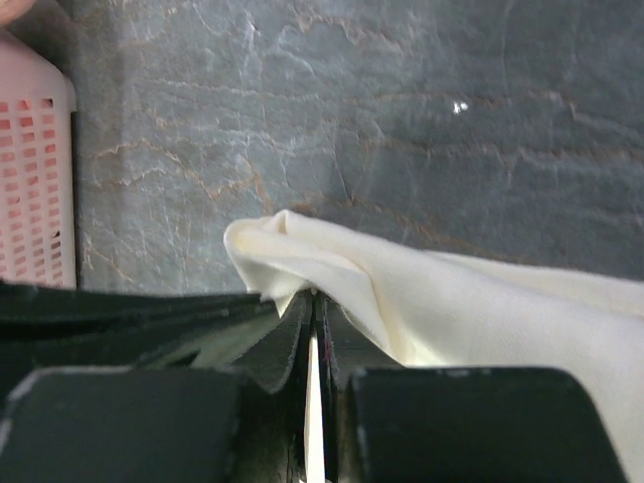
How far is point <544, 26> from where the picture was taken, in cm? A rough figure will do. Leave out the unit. 10
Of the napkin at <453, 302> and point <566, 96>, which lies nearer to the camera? point <566, 96>
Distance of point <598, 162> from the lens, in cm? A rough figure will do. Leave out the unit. 10
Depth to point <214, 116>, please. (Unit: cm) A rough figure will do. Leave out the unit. 19
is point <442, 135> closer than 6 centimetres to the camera No
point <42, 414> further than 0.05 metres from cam No
